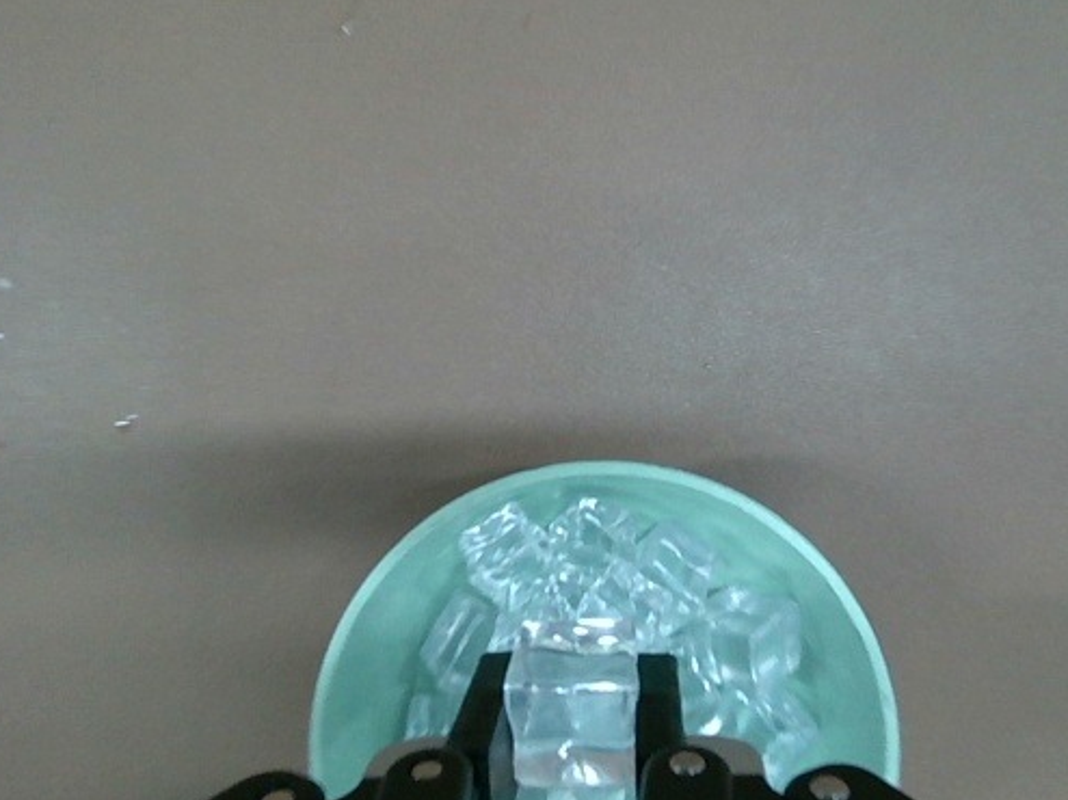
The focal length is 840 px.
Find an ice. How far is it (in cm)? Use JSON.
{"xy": [571, 686], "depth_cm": 13.9}
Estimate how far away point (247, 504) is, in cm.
24.1
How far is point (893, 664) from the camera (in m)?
0.241
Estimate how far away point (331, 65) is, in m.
0.238
